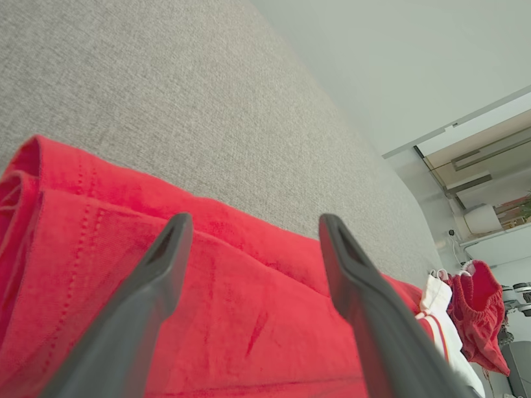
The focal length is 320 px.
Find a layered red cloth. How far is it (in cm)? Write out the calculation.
Pixel: (476, 306)
Endpoints: (471, 261), (480, 365)
Size in pixels = √((480 - 471)² + (365 - 261)²) = 104 px
Real size ≈ 15.2 cm
Depth = focal length · real size / size in pixels = 320 · 15.2 / 104 = 46.8 cm
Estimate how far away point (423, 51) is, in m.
0.698
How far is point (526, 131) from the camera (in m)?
2.934
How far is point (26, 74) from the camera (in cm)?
12.7
